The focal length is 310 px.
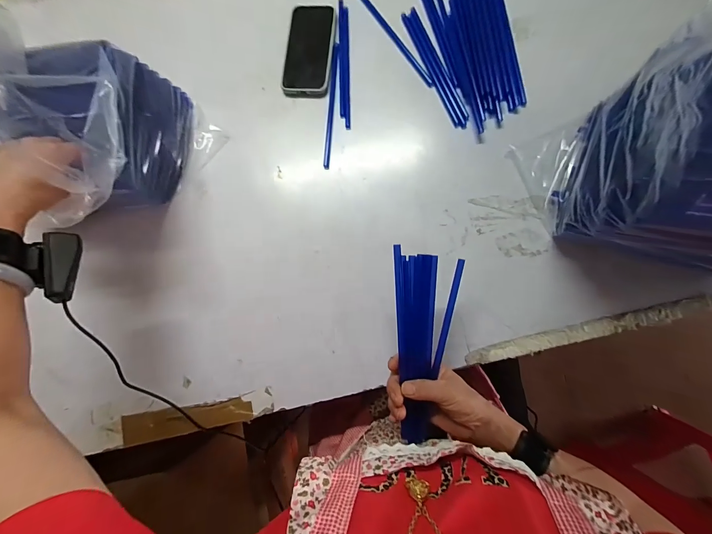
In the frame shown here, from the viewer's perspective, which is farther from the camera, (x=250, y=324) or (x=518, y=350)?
(x=250, y=324)

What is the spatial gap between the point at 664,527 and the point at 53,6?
3.775 ft

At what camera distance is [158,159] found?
0.469m

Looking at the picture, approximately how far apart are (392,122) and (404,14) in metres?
0.191

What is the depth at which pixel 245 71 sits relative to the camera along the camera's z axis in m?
0.530

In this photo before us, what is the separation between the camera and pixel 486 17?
1.633 feet

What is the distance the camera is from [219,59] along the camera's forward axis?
1.739 feet

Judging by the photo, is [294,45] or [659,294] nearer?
[659,294]

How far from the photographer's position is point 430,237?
465 millimetres

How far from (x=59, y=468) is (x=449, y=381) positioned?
35.5 centimetres

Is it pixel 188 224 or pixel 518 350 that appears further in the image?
pixel 188 224

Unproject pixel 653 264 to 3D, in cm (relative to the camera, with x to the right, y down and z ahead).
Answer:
(38.2, -0.3, 40.3)

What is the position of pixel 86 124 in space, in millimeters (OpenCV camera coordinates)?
(-316, -167, 368)

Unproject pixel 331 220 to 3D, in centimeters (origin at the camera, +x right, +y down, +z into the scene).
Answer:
(-3.7, -7.1, 48.6)

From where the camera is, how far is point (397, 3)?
525mm

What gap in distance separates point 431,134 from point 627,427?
115.1cm

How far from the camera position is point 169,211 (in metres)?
0.504

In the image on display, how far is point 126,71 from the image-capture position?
42.6cm

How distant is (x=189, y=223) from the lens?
49.9 centimetres

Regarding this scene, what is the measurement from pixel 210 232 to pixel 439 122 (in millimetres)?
402

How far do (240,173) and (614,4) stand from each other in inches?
24.85
